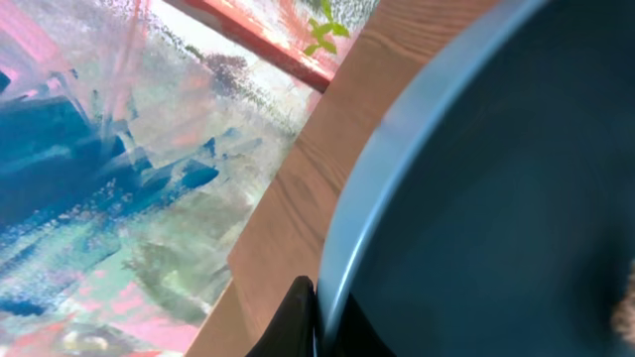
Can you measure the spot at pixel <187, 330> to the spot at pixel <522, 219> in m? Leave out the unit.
0.753

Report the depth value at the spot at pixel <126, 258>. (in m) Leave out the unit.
0.539

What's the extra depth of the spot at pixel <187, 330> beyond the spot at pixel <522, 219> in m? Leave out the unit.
0.578

